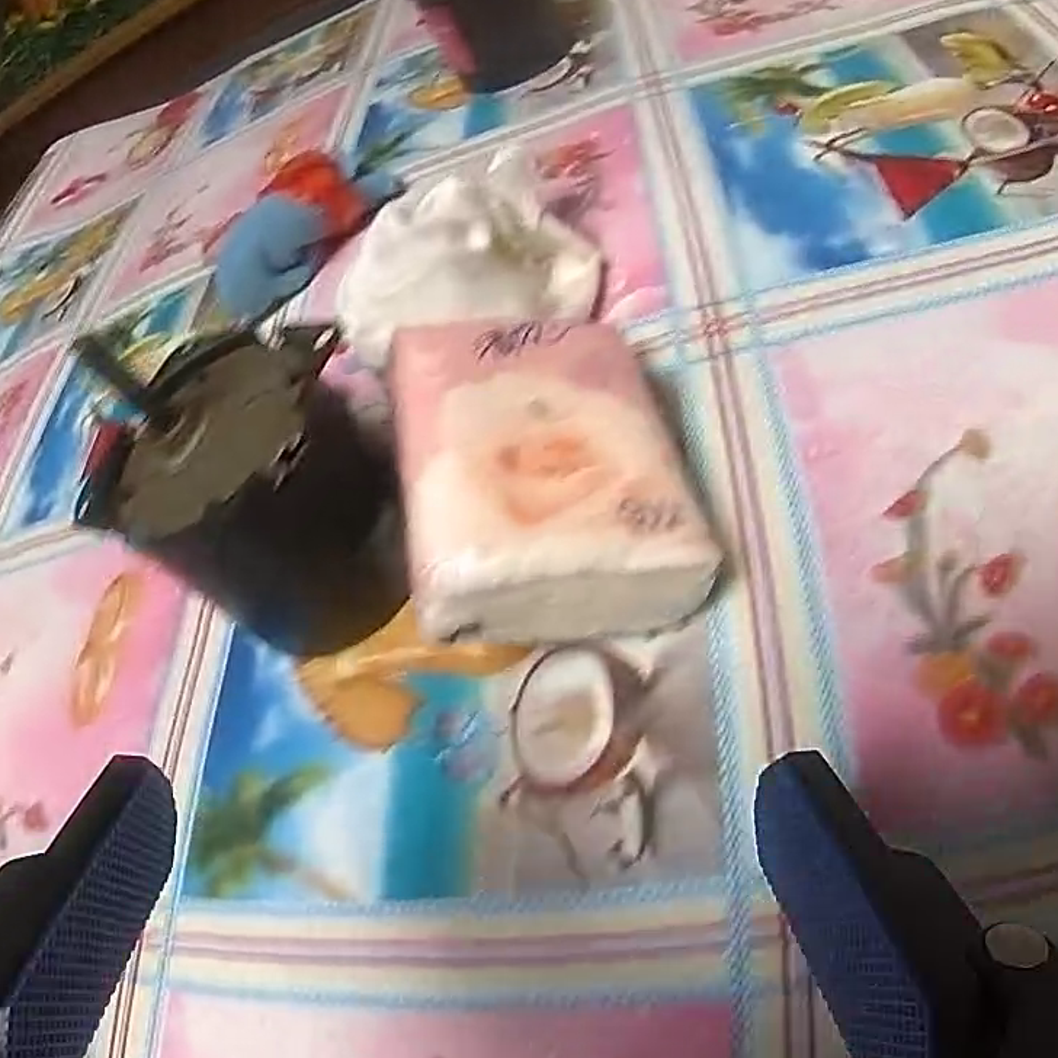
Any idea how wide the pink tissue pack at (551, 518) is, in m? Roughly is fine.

0.05

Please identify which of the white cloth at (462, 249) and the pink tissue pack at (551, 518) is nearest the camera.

pink tissue pack

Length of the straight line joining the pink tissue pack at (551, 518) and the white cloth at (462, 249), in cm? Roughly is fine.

9

